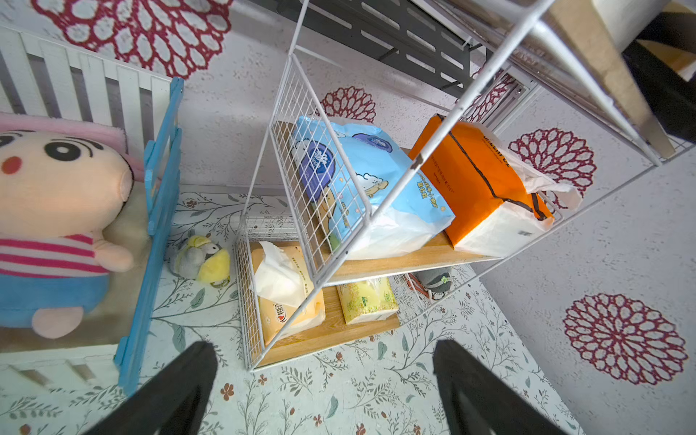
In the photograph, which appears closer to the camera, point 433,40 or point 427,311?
point 433,40

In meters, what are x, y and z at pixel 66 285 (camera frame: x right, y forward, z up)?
(-0.235, 0.215, -0.059)

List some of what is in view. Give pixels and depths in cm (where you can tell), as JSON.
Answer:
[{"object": "cream-yellow pack", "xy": [285, 297], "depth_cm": 34.7}, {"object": "orange-and-white pack", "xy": [481, 181], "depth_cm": 24.6}, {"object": "pale green pack", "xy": [364, 301], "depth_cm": 41.5}, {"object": "light blue pack", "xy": [369, 181]}, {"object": "plush doll", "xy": [57, 188], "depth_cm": 20.8}, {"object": "small yellow-grey toy", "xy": [199, 257], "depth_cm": 34.3}]

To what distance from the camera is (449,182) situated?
0.914 ft

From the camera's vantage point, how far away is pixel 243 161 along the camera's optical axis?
1.703ft

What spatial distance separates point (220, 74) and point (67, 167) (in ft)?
0.799

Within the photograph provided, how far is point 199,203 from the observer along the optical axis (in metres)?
0.462

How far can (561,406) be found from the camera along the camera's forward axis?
567 mm

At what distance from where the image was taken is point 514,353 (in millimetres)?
607

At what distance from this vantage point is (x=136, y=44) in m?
0.318

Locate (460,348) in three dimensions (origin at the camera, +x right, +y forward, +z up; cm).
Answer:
(4.5, 8.5, -4.3)

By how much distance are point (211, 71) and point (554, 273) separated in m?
0.871

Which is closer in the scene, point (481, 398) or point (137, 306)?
point (481, 398)

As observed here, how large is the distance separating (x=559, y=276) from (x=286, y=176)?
75.2cm

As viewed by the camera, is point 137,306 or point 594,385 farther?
point 594,385

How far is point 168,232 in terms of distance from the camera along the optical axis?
0.383m

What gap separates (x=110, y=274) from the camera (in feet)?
0.875

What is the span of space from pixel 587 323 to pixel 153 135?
3.109 feet
